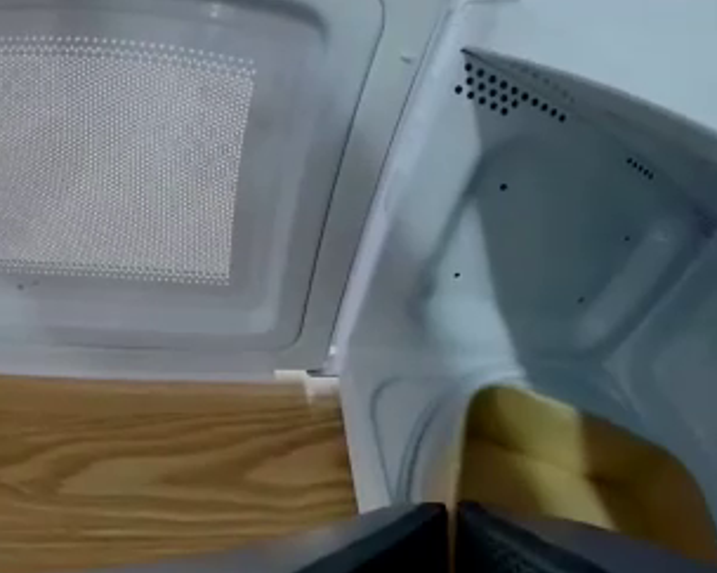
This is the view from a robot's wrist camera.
(1) Given point 531,371 and point 550,439, return the one farther from the camera.
Solution: point 531,371
(2) If I'm looking through this camera, how far away is the yellow container seen at 590,472 (inches)? Leave out the unit.
Solution: 5.6
(3) dist point 550,439 to the yellow container seen at 590,472 (inches)? Leave out the unit.
Solution: 1.5
